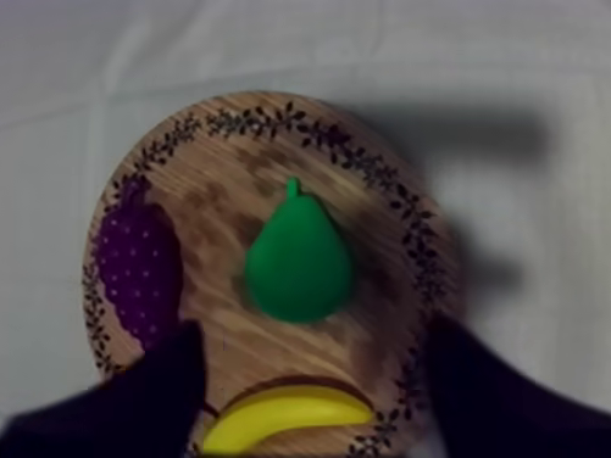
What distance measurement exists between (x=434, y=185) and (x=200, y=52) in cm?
20.6

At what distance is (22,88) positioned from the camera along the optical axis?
1.373 feet

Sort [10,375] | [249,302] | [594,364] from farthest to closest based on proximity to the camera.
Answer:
[10,375]
[249,302]
[594,364]

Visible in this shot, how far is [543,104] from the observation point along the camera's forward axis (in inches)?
10.68

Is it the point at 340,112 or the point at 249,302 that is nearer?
the point at 340,112

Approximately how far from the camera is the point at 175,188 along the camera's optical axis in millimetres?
351

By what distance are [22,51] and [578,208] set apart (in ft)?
1.760

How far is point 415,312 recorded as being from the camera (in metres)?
0.289

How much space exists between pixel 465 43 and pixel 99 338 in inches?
14.43

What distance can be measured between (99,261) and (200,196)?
9.0cm

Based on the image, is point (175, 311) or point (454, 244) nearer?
point (454, 244)

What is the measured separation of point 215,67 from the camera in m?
0.344

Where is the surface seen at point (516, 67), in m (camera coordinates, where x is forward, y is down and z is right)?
(0.276, -0.107, 0.137)

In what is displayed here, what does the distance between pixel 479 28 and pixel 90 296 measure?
368 mm

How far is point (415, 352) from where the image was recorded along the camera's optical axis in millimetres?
289

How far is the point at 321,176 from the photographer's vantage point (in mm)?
311

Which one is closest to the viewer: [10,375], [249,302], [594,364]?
[594,364]

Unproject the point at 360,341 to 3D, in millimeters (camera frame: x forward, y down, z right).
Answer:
(305, 74, 36)

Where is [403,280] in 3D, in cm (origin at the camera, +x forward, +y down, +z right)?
(29.2, 3.3, 6.1)

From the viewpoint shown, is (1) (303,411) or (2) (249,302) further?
(2) (249,302)

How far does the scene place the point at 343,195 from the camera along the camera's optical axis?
0.306 metres

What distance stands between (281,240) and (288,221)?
1.3cm

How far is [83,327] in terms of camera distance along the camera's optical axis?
0.386 metres
